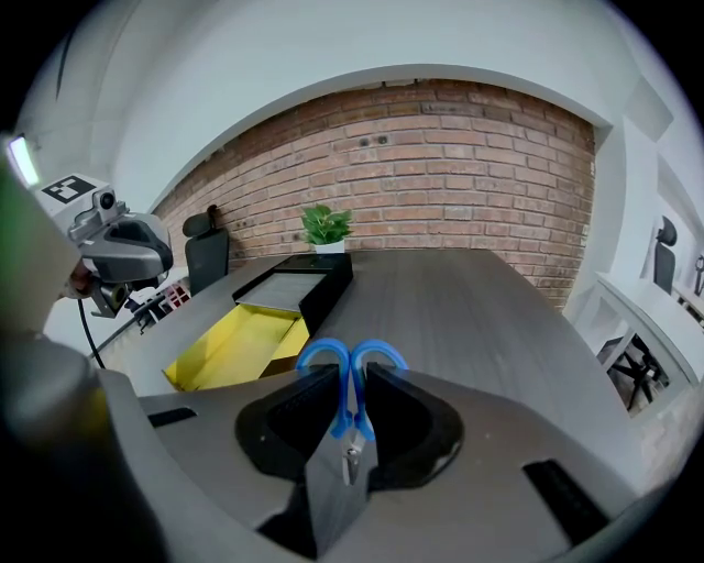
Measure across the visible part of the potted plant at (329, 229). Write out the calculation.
Real size ~ 13.6 cm
Edge pixels: (305, 229), (348, 229)
Size in the image = 348 - 305 = 43 px
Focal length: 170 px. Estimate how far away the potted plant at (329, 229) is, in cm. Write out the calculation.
Distance = focal length * real size / size in the image = 170 * 13.6 / 43 = 53.8 cm
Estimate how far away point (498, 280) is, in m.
0.38
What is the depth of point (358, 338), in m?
0.29
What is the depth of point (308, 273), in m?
0.41
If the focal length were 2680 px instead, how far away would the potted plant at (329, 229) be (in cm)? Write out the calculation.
Distance = focal length * real size / size in the image = 2680 * 13.6 / 43 = 847.6 cm
